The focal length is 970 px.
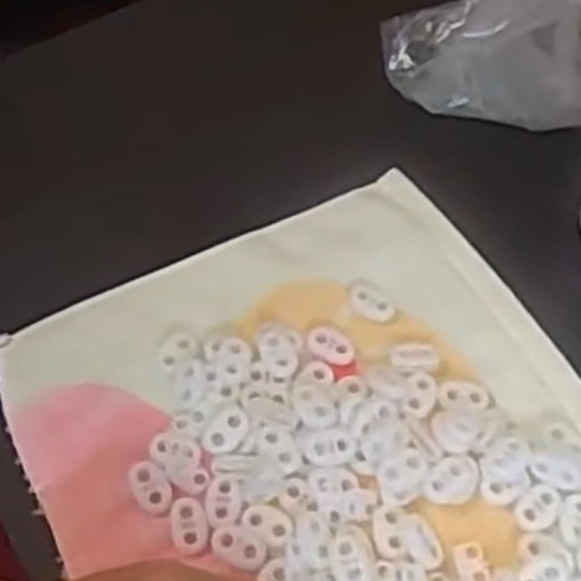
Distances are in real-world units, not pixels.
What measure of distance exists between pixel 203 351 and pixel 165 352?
0.018 metres

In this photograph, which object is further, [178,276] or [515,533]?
[178,276]

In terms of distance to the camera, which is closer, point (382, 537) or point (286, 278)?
point (382, 537)

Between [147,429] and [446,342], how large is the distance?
0.469ft

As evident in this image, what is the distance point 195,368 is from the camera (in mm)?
437

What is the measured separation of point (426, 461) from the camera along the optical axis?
1.368 ft

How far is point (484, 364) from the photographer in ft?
1.504

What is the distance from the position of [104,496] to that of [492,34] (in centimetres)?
26.5

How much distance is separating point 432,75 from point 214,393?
17.8 centimetres

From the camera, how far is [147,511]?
411 millimetres

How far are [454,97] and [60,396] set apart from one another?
23.0 centimetres

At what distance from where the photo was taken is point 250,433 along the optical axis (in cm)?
42.3

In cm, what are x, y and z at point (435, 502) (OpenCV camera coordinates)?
(5.9, 8.7, 41.5)

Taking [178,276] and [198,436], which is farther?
[178,276]

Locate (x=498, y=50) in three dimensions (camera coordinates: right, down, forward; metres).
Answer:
(0.095, -0.110, 0.445)

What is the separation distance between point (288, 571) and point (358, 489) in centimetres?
4.5

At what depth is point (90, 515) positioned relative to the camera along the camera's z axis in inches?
16.23

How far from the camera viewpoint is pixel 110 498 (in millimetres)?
416

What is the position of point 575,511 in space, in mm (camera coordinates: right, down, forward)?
(117, 90, 418)

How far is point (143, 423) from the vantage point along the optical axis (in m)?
0.431

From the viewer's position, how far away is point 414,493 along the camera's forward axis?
41.3 cm
